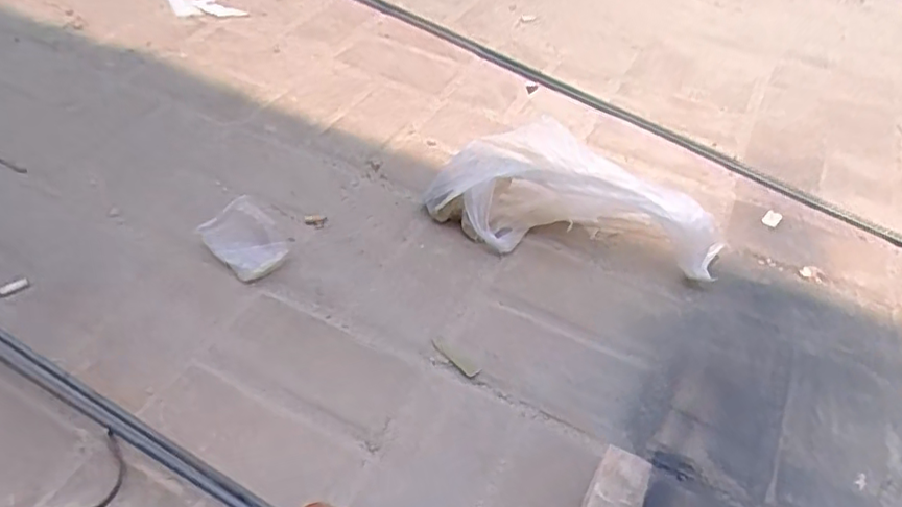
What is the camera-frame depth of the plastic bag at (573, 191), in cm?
79.8
